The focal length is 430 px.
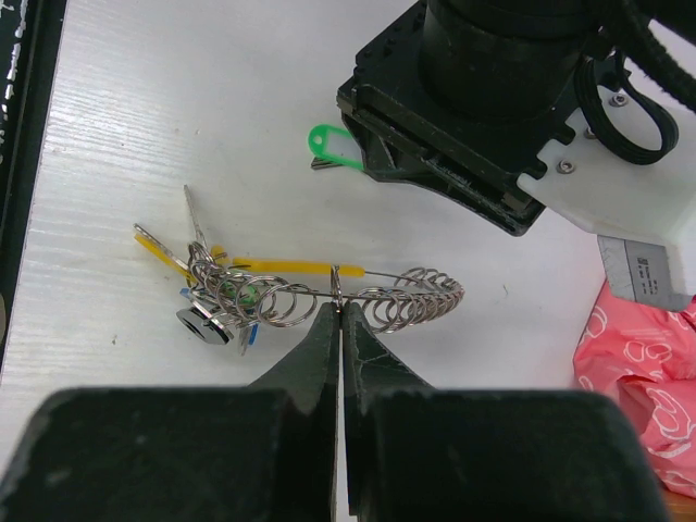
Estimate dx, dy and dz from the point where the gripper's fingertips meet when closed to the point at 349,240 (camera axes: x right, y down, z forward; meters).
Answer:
(0.003, -0.030, 0.120)

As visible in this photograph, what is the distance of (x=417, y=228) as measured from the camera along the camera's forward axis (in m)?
0.29

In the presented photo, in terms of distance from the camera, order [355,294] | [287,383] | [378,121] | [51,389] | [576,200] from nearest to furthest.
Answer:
[287,383] → [576,200] → [378,121] → [51,389] → [355,294]

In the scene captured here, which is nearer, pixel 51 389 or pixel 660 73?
pixel 660 73

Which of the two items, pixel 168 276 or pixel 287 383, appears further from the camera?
pixel 168 276

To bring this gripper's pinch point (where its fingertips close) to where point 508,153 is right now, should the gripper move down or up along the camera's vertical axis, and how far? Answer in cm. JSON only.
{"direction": "up", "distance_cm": 5.5}

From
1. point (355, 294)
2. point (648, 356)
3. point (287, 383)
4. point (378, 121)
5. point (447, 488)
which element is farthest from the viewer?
point (648, 356)

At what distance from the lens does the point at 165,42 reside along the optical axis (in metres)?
0.23

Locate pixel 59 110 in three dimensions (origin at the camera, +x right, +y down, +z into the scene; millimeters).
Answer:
(-141, -74, 205)

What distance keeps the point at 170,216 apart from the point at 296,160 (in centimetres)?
8.0

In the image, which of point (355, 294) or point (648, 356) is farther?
point (648, 356)

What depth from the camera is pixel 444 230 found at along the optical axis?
0.30 m

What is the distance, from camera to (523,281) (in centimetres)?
33.5

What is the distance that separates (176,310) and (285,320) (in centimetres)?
6.1

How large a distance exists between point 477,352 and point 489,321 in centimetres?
2.6

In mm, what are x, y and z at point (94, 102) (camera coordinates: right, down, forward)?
(-127, -80, 211)

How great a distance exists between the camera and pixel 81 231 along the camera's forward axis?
8.17 inches

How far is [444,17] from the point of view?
12.7 cm

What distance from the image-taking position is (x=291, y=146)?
255 mm

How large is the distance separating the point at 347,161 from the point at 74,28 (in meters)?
0.16

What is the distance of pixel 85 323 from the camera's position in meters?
0.21

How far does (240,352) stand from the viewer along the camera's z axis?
23.9 cm

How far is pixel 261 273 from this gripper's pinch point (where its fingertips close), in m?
0.11

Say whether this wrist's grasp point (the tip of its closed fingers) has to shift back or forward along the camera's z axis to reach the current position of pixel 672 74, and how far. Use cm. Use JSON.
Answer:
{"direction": "back", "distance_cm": 4.7}

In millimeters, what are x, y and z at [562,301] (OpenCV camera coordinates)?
(180, 33, 354)

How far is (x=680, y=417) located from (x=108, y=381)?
15.07 inches

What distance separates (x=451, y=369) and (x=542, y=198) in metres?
0.18
